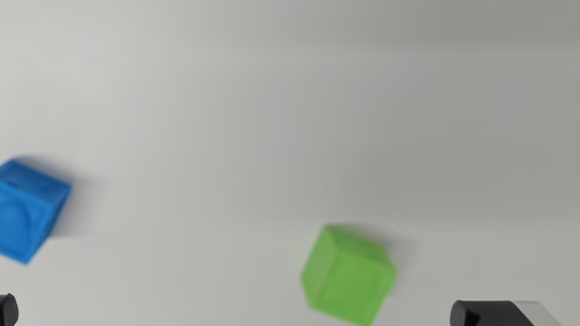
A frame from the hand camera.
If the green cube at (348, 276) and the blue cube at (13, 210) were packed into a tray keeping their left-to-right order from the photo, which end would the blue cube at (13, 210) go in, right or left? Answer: left
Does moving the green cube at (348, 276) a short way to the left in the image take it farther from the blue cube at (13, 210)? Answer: no
